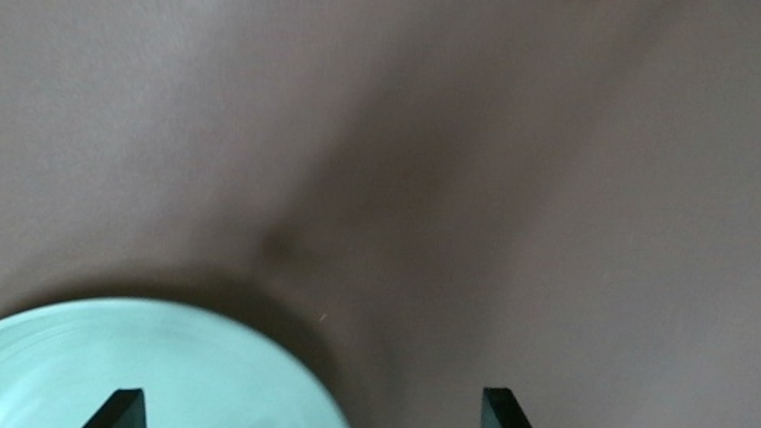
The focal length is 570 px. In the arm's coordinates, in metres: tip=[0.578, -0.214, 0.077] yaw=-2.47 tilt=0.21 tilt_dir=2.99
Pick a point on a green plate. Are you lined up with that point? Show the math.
Green plate: pixel (12, 384)
Going straight down, the gripper lands at: (300, 285)
Offset right in the picture ≈ -0.117 m
Offset up in the picture ≈ -0.030 m
Picture right, in the arm's axes = (cos(yaw), sin(yaw)) = (cos(-2.47), sin(-2.47)) = (-0.783, -0.622)
Picture up, in the arm's axes = (-sin(yaw), cos(yaw)) = (0.622, -0.783)
Move = offset right · picture right + offset up · picture up = -0.117 · (-0.783, -0.622) + (-0.030) · (0.622, -0.783) = (0.073, 0.096) m
Goal = tip + move = (0.578, -0.214) + (0.073, 0.096) = (0.651, -0.118) m
Length of the move = √(0.073² + 0.096²) = 0.121 m
Lined up (within 0.02 m)? 0.121 ≥ 0.02, so no
